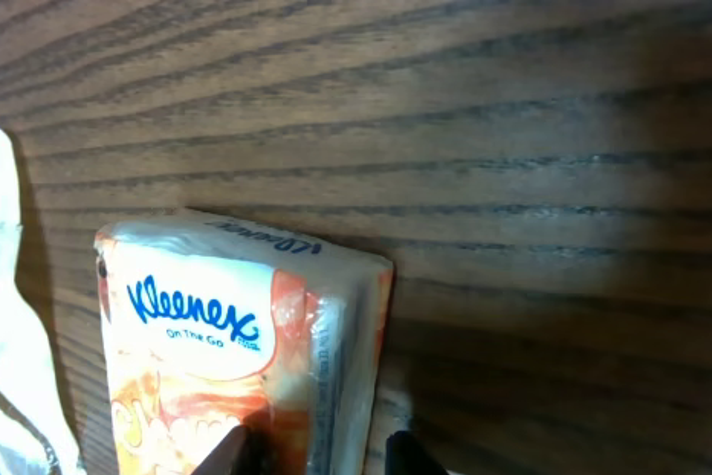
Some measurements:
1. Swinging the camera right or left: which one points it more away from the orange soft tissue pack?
right
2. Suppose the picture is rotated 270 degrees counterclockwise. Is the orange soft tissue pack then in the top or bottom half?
top
